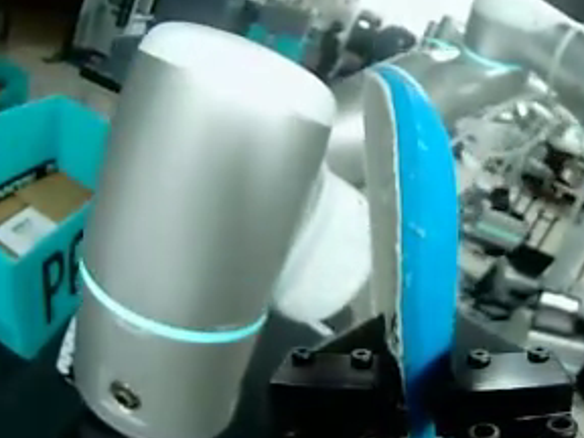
The picture puts the point at (580, 406) at a depth of 1.70 m.
Of the point at (108, 76) and the point at (59, 242), the more remote from the camera is the point at (108, 76).
The camera sees the point at (532, 293) at a depth of 1.99 m.
The distance from the point at (532, 293) to the point at (69, 1) is 4.60 m.
Between the point at (120, 161) and the point at (264, 5), the one more in the foreground is the point at (120, 161).
The point at (580, 406) and the point at (264, 5) are 2.53 m apart.
The point at (69, 1) is at a depth of 3.49 m.
